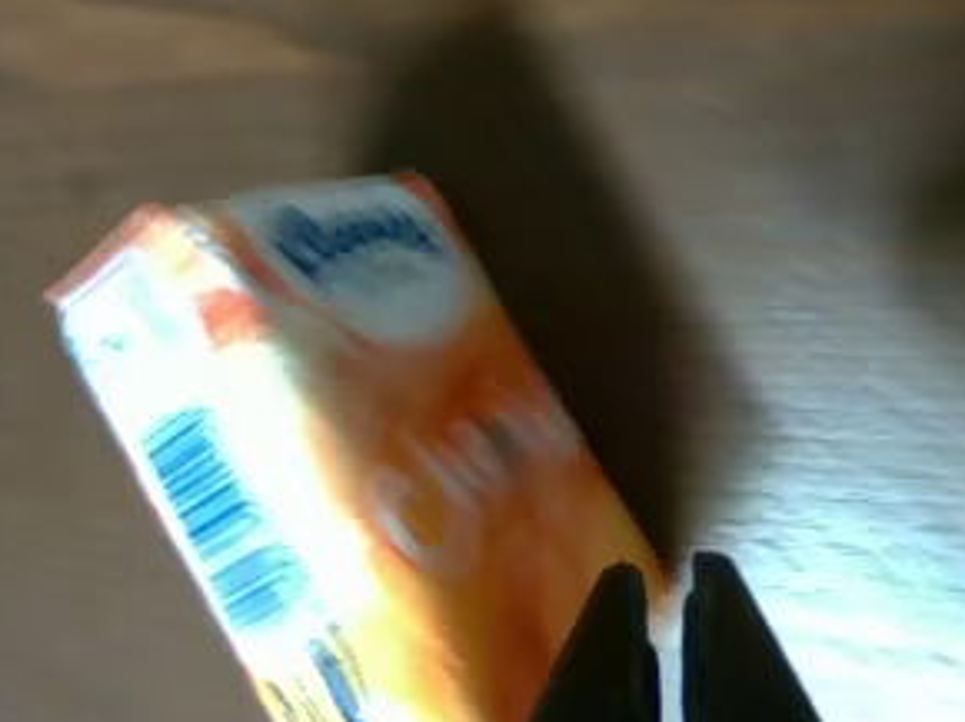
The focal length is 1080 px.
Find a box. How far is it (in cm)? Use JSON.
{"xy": [394, 517], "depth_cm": 11.4}
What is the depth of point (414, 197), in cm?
14.8
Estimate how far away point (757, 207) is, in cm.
14.0
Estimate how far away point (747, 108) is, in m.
0.138
